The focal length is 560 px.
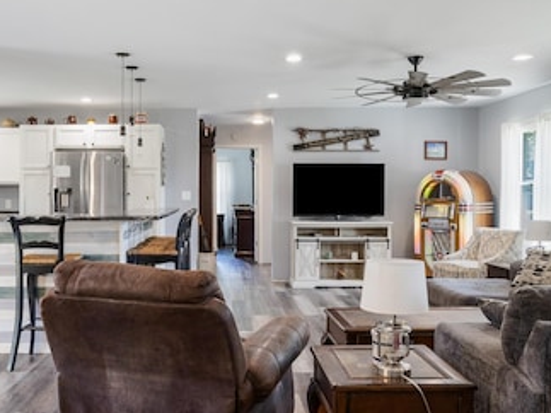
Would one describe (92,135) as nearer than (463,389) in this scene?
No

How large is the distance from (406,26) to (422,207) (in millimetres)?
3796

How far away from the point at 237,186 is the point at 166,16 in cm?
911

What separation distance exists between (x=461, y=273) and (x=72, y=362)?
15.2 ft

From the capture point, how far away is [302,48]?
4648mm

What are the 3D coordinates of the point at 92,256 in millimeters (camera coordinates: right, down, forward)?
(-1474, 404, 4409)

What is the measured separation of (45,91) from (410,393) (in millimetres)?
5502

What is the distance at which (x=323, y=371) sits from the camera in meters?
2.37

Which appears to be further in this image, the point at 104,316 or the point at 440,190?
the point at 440,190

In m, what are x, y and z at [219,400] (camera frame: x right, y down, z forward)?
(-0.23, 0.77, 2.22)

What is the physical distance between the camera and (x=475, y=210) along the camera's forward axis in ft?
24.2

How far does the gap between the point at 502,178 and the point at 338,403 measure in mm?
6033

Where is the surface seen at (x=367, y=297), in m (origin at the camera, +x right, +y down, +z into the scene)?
(0.35, 0.35, 2.23)

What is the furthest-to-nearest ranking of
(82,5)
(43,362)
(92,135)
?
(92,135), (43,362), (82,5)

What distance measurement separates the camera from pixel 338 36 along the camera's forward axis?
431cm

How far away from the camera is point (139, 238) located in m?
5.22

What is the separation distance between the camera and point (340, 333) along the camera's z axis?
11.5 feet

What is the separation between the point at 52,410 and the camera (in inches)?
126

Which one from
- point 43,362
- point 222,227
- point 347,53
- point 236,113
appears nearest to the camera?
point 43,362

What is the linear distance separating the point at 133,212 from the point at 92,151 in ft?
3.05

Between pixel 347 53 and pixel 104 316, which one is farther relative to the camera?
pixel 347 53

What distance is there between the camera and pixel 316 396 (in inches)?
99.3

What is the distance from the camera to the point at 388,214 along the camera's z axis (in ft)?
26.3
